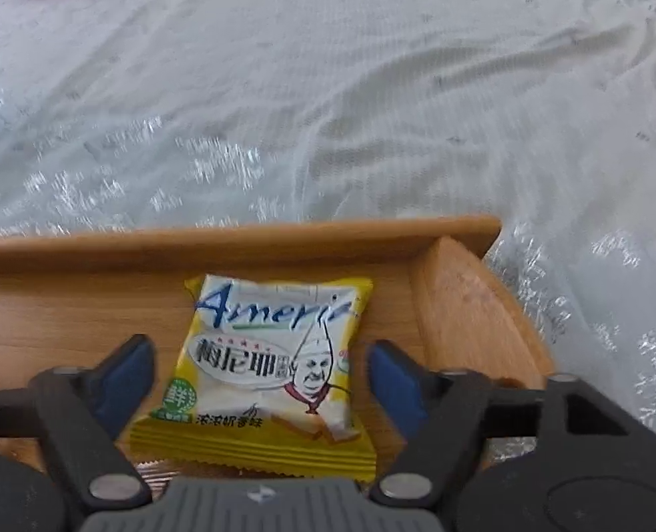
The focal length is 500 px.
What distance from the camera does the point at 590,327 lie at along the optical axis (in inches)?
7.45

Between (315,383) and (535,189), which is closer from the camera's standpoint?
(315,383)

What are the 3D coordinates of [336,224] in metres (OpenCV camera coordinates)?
(0.003, -0.018, 0.214)

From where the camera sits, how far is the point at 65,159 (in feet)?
0.957

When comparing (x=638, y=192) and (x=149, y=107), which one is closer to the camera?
(x=638, y=192)

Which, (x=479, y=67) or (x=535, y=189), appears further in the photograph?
(x=479, y=67)

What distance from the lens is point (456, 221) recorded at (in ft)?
0.699

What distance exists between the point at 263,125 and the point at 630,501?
0.291m

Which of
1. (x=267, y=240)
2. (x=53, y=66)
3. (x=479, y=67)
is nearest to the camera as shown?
(x=267, y=240)

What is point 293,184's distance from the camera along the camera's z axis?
25.9cm

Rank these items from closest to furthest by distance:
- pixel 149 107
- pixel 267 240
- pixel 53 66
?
pixel 267 240, pixel 149 107, pixel 53 66

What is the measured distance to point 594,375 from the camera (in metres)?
0.173

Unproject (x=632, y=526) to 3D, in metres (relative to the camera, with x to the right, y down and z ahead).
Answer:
(0.039, 0.033, 0.047)

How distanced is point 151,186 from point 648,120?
36.3 cm

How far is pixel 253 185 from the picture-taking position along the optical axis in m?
0.262

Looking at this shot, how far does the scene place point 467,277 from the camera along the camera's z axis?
190 mm

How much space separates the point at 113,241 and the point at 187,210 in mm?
52

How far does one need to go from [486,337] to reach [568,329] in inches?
1.92

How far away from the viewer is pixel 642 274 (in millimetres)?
189

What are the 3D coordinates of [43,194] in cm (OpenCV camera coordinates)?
(-17.3, -4.2, 26.7)

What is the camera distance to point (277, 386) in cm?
15.4

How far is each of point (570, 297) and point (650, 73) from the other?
0.331 m
